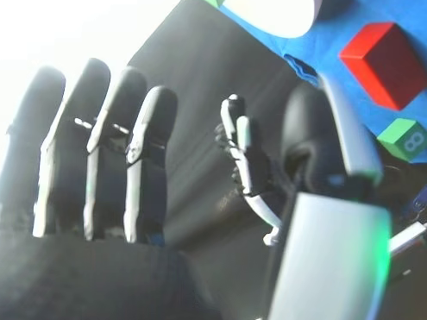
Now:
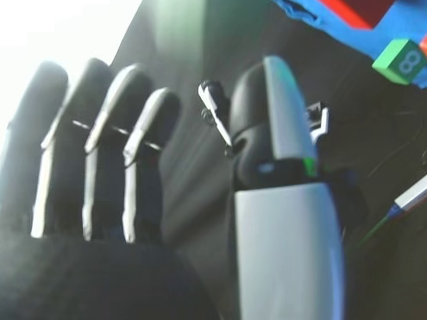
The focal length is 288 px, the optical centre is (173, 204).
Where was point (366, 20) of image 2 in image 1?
[395, 101]
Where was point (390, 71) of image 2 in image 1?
[395, 146]
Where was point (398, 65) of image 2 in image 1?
[404, 143]
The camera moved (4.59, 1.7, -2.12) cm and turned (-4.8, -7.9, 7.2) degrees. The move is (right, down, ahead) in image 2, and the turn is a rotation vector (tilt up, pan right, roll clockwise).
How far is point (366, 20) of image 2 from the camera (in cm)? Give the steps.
Same point in image 1: (395, 101)
Lens distortion: too large to triangulate
Depth by eye: about 20.5 cm
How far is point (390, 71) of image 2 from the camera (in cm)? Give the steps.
Same point in image 1: (395, 146)
Lens distortion: too large to triangulate
Depth by eye: about 26.9 cm
